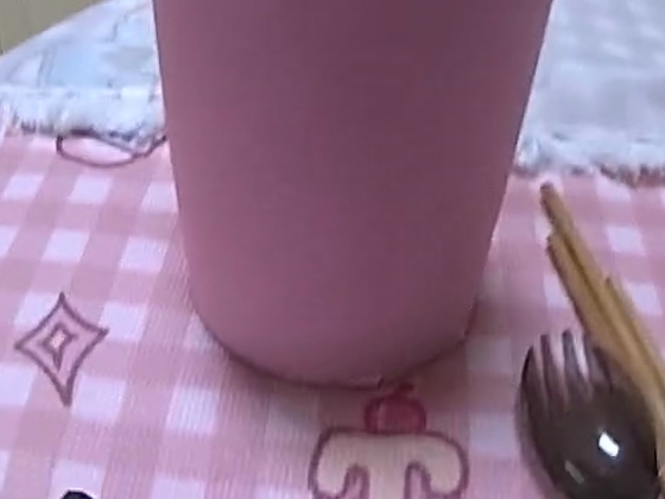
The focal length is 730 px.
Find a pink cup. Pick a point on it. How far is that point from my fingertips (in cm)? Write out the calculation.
Where the fingertips would meet: pixel (392, 485), depth ≈ 13.1 cm
Pink cup: pixel (342, 96), depth ≈ 11.6 cm
Forward = object depth - fingertip depth = 11.6 - 13.1 = -1.5 cm
Right of the fingertips ≈ -0.8 cm
Down from the fingertips ≈ -6.7 cm
Total distance = √(forward² + right² + down²) = √((-1.5)² + (-0.8)² + (-6.7)²) = 6.9 cm
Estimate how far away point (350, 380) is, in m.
0.177
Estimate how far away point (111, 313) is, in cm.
18.4
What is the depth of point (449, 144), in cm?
13.1
